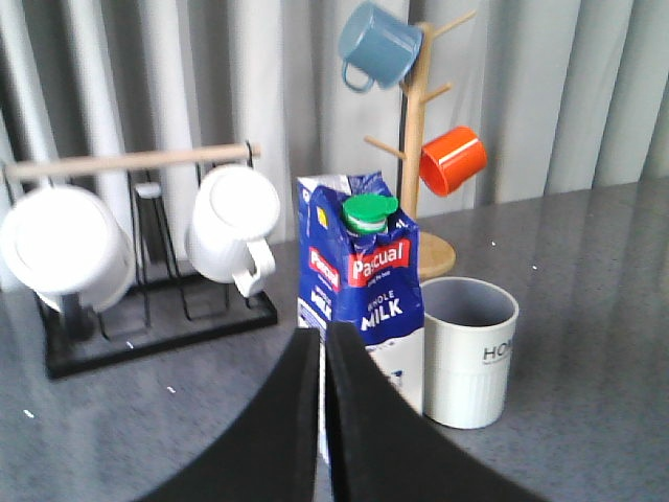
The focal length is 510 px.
**Question:** Am I right that the cup at column 473, row 349 is closer to the camera than the milk at column 363, row 292, or not? True or false?
**Answer:** False.

**Question:** Find the depth of the point at column 153, row 466.
**Answer:** 374 mm.

**Question:** Depth estimate for the point at column 551, row 465, please.
**Answer:** 380 mm.

